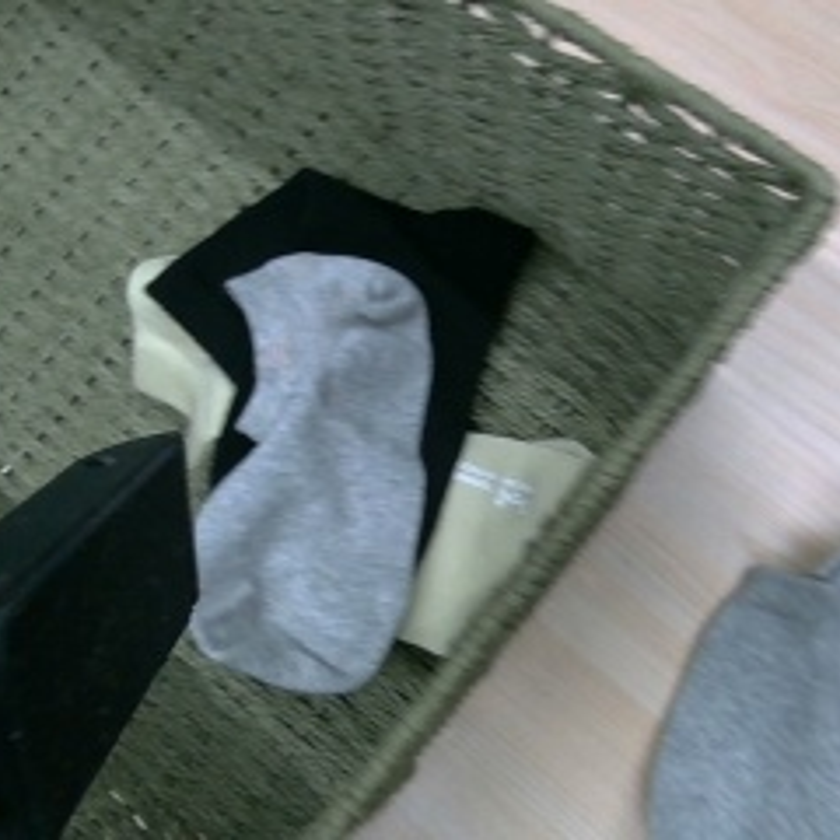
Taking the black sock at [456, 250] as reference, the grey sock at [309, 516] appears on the left side in the photo.
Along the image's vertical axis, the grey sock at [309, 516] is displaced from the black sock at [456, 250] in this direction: down.
